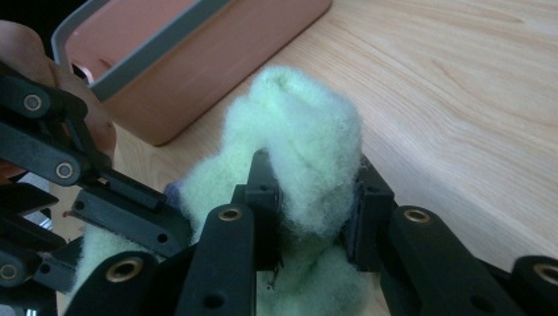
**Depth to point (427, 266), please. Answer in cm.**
5.4 centimeters.

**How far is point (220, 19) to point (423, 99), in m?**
0.167 meters.

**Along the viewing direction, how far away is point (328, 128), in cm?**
7.5 centimeters.

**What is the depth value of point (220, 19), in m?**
0.229 meters.

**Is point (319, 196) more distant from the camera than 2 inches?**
Yes.

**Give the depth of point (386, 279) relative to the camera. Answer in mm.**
73 millimeters.

